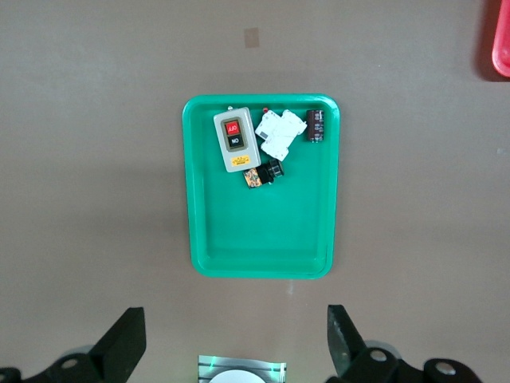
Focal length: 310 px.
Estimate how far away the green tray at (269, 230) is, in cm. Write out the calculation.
Actual size ≈ 33.0 cm
Opposite edges: (261, 94), (261, 277)
Size in pixels = 277 − 94 = 183 px
Depth = focal length × actual size ÷ size in pixels = 310 × 33.0 ÷ 183 = 55.9 cm
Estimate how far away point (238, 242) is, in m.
0.599
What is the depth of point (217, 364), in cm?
67.6
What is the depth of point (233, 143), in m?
0.504
